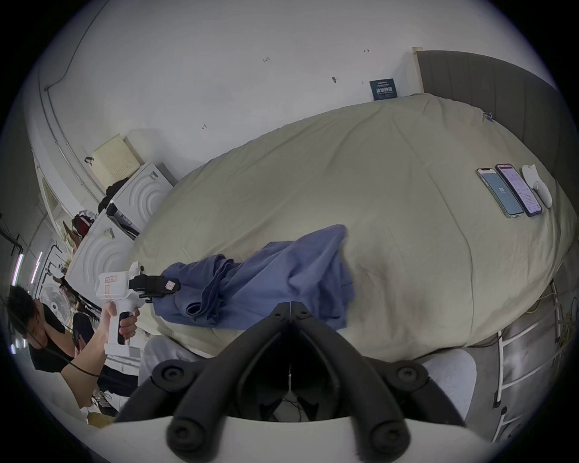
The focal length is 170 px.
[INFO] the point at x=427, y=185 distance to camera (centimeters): 26.0
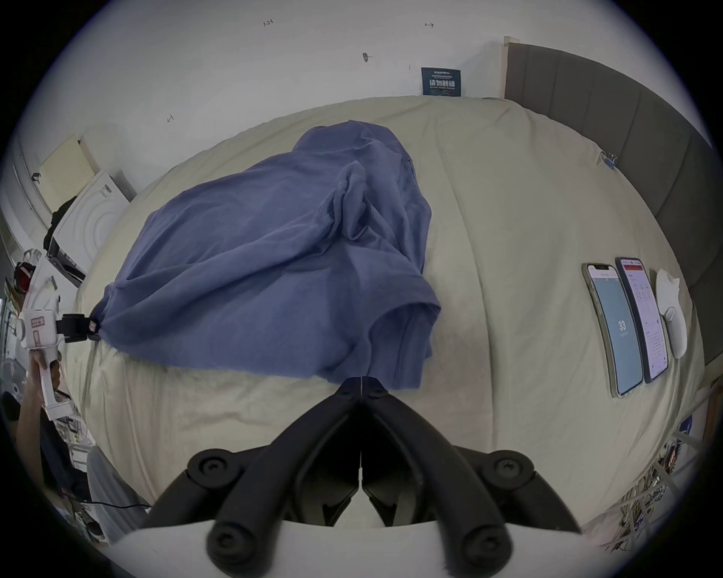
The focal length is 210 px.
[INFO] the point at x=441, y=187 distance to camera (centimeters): 22.3
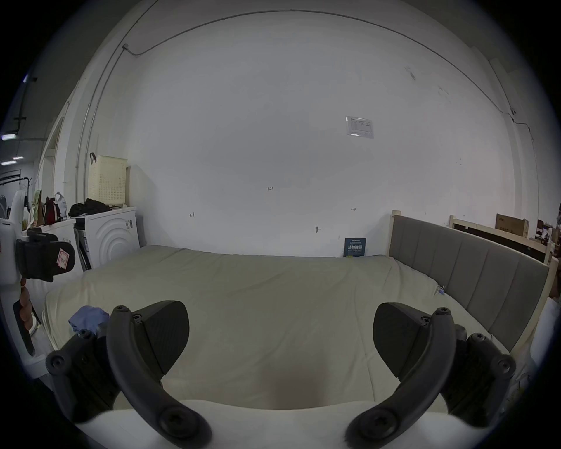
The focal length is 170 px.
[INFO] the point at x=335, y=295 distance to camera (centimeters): 63.9
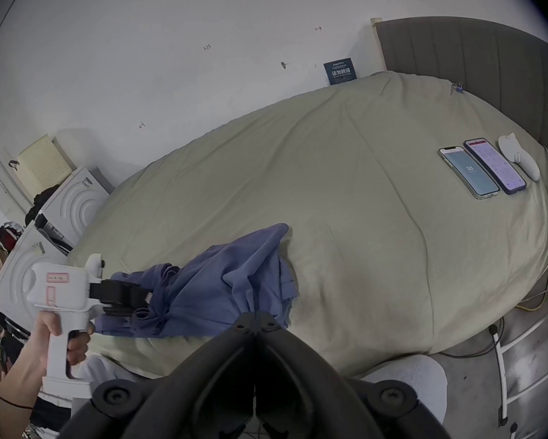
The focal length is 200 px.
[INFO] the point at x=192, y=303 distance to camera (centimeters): 22.5
